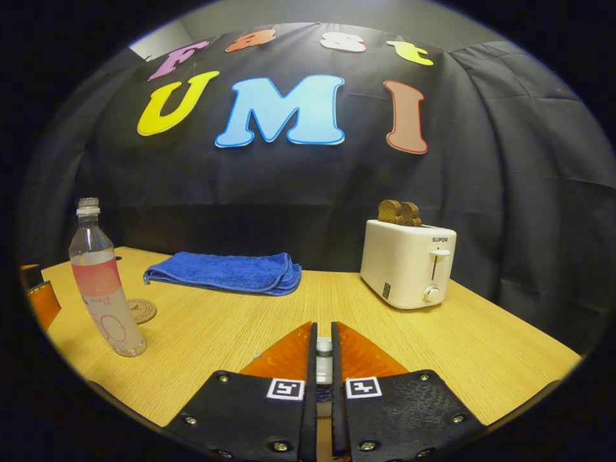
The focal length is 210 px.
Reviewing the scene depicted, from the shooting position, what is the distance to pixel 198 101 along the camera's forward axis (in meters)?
0.483

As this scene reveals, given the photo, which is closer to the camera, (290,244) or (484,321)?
(484,321)

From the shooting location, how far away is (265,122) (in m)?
0.502

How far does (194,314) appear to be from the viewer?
0.282m

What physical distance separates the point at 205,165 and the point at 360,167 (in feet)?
1.481

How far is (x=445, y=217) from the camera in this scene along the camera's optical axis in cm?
55.2

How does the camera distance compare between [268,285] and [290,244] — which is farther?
[290,244]

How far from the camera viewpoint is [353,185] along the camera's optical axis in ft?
1.782

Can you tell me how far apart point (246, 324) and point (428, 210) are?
599 mm

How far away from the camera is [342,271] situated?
1.919 feet

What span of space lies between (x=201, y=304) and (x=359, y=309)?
29.5 centimetres

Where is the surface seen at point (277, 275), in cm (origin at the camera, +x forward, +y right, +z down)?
(42.7, -6.6, 10.8)

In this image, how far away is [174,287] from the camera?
37.1 centimetres

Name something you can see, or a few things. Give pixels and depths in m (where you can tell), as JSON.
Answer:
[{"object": "bottle", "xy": [102, 289]}, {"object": "wooden table", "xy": [487, 346]}, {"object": "folded blue towel", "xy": [224, 272], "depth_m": 0.440}, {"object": "teapot lid", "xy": [324, 347], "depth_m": 0.102}, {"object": "white toaster", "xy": [409, 263], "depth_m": 0.309}]

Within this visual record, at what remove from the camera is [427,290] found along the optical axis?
301mm

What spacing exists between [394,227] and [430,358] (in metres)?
0.261

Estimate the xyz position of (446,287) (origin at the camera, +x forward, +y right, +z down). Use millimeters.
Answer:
(313, 263, 121)
